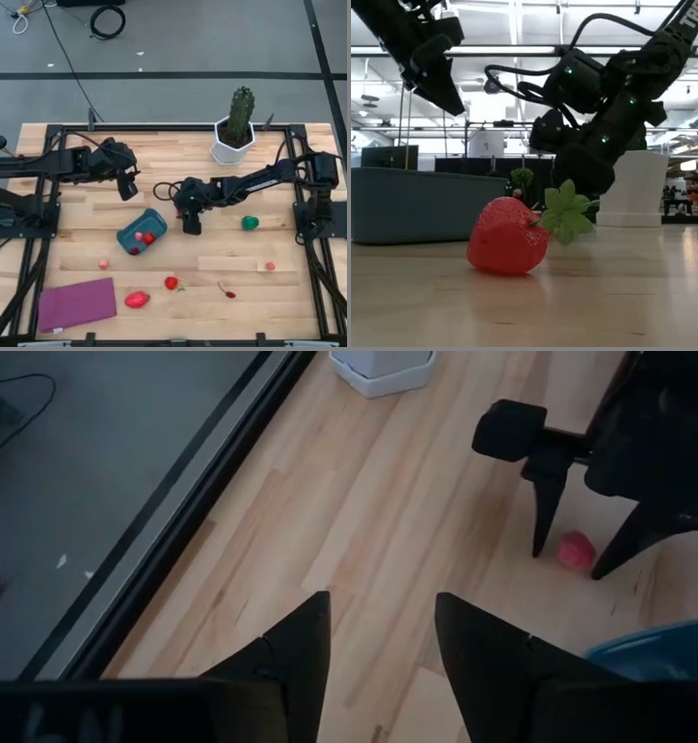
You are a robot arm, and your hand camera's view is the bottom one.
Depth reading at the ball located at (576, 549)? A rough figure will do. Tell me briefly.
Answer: Close to 264 mm.
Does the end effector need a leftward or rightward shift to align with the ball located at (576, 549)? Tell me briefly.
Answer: Going by the photo, right.
